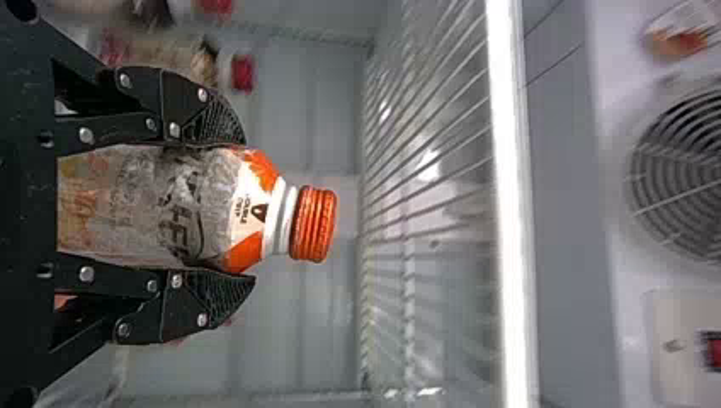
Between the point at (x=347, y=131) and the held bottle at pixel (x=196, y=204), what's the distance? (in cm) 37.8
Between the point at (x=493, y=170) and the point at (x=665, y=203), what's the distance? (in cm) 25.8
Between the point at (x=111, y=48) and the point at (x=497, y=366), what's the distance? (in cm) 37.7
